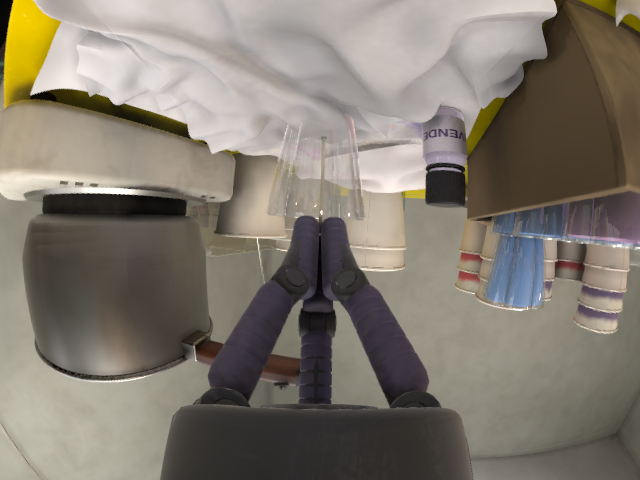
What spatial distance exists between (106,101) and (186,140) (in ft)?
0.205

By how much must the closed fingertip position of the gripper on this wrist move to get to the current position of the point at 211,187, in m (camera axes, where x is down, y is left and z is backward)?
(-0.040, 0.079, -0.035)

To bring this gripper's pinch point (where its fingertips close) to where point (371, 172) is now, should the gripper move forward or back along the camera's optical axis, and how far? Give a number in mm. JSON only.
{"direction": "forward", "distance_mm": 49}

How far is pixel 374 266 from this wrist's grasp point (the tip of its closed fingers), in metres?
0.120

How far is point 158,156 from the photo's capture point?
119mm

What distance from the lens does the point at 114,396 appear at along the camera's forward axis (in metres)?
0.621

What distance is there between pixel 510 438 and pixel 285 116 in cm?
236.8

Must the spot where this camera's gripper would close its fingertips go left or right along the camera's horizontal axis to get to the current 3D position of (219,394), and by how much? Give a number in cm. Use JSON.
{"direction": "left", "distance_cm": 2.3}

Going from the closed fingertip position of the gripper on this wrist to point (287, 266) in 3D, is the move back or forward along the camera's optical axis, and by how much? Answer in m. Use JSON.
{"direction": "back", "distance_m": 0.038}

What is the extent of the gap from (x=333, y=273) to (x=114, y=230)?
4.82 inches

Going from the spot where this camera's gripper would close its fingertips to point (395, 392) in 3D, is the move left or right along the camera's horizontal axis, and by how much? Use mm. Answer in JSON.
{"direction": "right", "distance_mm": 20}

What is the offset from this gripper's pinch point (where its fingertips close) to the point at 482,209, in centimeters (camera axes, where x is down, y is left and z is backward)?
(-2.1, -10.3, -0.2)

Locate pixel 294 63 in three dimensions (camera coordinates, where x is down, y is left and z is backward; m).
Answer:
(-0.059, 0.008, -0.067)

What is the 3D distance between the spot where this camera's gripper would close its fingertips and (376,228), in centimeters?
11.9

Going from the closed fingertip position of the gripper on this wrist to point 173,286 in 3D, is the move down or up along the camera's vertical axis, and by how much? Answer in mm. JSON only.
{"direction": "down", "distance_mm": 28}

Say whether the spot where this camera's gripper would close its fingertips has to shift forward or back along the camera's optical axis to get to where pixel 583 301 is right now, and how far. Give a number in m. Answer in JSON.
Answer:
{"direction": "forward", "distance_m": 0.044}

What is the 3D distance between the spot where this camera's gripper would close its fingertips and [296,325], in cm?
164.4

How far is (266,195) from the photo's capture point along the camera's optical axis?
216 mm

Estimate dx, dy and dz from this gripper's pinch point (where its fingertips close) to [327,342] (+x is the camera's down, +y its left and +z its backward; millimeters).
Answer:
(43, -3, 30)

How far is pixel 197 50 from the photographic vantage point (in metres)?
0.051
